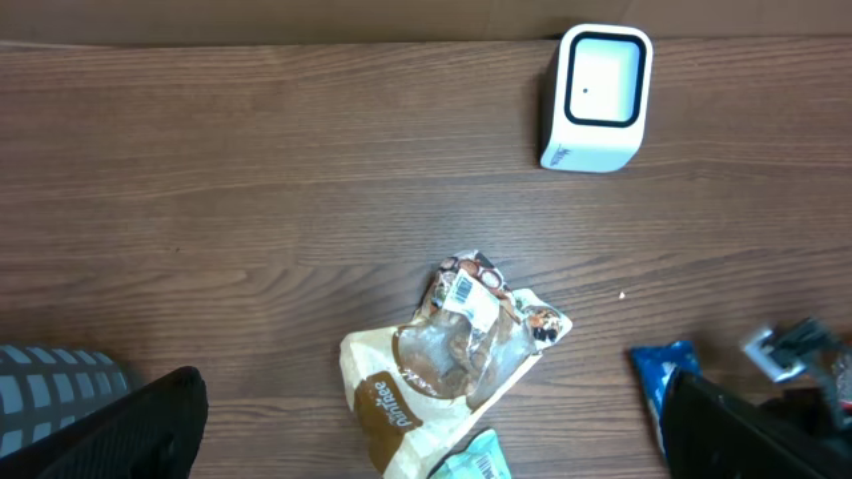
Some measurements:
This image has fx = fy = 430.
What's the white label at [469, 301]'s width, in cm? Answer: 3.1
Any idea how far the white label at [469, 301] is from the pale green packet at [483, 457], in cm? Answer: 14.1
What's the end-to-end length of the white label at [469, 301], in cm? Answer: 5.1
